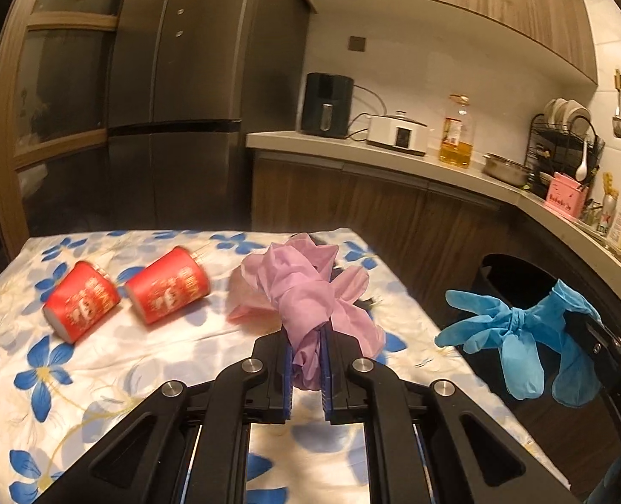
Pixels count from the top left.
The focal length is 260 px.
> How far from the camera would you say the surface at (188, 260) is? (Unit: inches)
10.6 in
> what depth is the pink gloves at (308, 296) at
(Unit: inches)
4.0 in
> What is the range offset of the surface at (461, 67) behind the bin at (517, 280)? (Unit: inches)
22.2 in
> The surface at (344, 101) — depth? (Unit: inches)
40.7 in
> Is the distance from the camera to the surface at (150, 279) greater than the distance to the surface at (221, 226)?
no
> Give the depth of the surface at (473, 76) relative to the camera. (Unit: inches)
37.4 in
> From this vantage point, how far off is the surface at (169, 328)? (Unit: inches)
9.6 in
